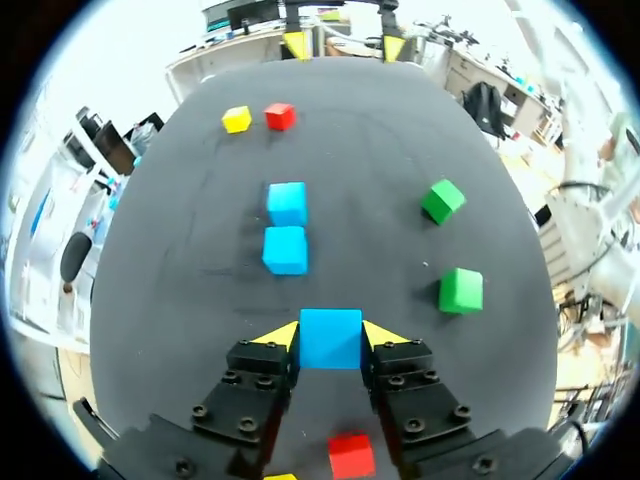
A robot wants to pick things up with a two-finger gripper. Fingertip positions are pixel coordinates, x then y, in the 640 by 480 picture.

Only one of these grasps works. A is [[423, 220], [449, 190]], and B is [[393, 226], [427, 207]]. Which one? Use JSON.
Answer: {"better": "A", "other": "finger_hits_object"}

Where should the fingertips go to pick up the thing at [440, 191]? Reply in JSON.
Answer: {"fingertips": [[422, 184], [459, 229]]}

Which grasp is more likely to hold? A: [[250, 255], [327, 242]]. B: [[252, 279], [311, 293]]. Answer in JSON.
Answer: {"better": "A", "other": "slips"}

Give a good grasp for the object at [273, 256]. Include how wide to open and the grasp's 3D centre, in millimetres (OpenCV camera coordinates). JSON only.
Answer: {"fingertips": [[260, 256], [319, 255]], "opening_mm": 52, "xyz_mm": [-35, 10, 179]}

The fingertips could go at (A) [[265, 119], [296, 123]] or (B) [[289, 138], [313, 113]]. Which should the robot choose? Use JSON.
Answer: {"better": "A", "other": "misses"}

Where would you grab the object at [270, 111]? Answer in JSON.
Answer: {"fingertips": [[268, 134], [295, 110]]}

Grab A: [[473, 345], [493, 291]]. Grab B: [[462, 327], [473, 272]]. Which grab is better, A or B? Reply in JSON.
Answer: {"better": "B", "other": "misses"}

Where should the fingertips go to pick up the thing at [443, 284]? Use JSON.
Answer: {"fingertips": [[418, 285], [485, 299]]}

